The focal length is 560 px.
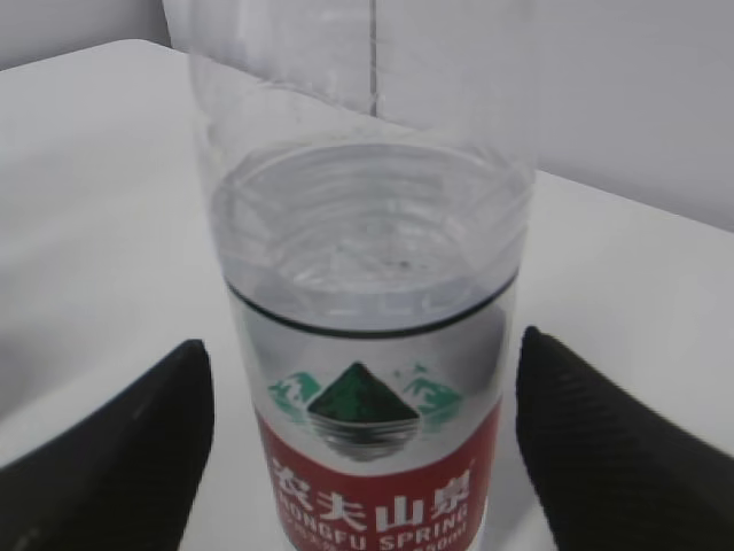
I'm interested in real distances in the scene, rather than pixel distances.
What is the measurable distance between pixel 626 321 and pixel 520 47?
216mm

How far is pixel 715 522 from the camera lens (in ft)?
0.20

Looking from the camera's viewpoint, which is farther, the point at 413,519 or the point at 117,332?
the point at 117,332

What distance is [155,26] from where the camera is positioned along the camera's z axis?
2.415ft

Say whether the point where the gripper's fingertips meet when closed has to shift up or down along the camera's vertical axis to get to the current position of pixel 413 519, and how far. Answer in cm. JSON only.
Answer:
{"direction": "down", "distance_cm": 3.3}

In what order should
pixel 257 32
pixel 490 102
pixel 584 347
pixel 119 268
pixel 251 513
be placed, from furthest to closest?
pixel 257 32 → pixel 490 102 → pixel 119 268 → pixel 584 347 → pixel 251 513

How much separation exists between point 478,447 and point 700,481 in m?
0.06

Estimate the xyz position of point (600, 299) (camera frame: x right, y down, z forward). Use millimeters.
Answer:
(113, 22, 277)

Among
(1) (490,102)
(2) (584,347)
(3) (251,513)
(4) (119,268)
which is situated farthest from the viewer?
(1) (490,102)

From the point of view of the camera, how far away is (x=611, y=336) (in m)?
0.26

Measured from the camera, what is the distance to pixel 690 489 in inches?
2.64

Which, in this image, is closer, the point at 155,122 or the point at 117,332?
the point at 117,332

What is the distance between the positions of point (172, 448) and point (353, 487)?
0.04m

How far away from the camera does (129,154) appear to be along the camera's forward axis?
441 mm

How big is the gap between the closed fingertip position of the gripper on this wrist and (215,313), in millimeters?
180

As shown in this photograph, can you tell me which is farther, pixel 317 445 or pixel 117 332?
pixel 117 332

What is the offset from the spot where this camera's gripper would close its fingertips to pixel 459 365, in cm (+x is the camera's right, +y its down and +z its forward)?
(1.8, -0.5, -1.7)

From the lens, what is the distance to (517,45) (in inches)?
15.38

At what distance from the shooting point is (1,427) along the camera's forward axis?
0.23 metres

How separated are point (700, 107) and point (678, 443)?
1.014 ft

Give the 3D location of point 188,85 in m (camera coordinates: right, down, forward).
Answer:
(-0.179, -0.166, 0.559)

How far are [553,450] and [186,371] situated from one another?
68mm

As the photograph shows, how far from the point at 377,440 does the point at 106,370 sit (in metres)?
0.19

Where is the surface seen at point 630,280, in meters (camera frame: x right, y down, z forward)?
(0.132, 0.013, 0.286)

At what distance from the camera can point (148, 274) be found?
1.030ft

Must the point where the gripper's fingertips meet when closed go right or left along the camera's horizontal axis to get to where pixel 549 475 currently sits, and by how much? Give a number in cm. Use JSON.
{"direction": "right", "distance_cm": 3.4}

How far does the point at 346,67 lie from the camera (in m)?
0.51
